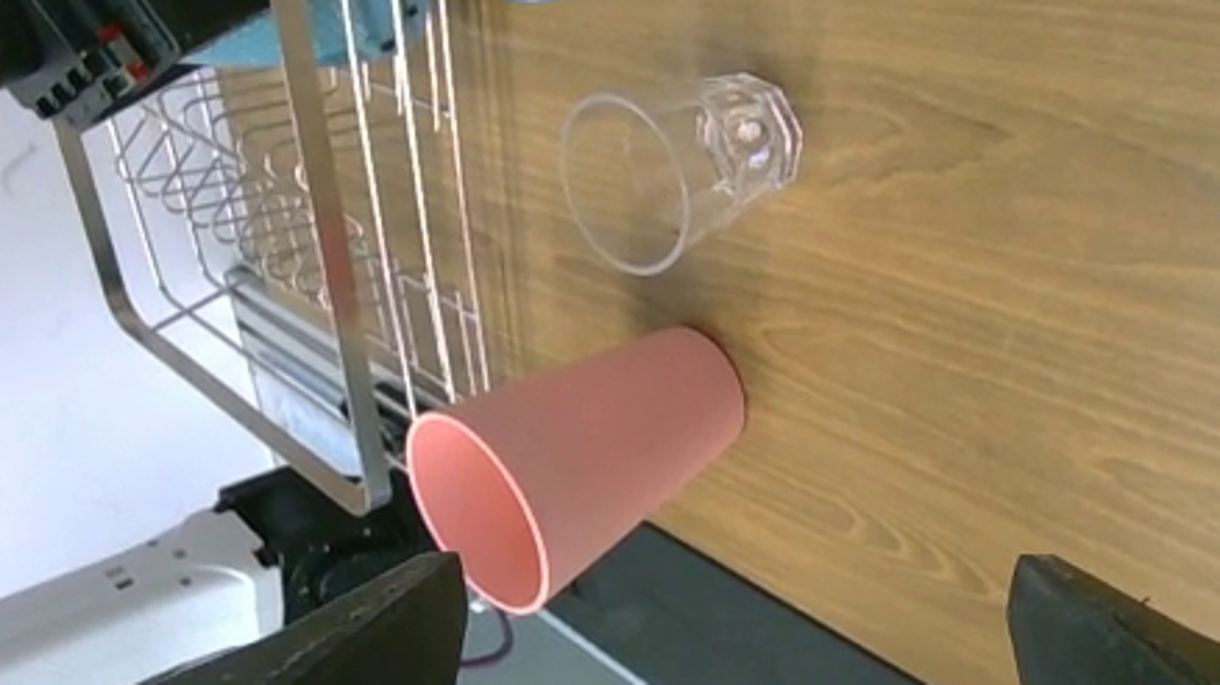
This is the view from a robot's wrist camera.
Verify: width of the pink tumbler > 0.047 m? yes
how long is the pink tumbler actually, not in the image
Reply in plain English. I make the pink tumbler about 0.143 m.
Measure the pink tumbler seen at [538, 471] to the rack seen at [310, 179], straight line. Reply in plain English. It comes to 0.160 m.
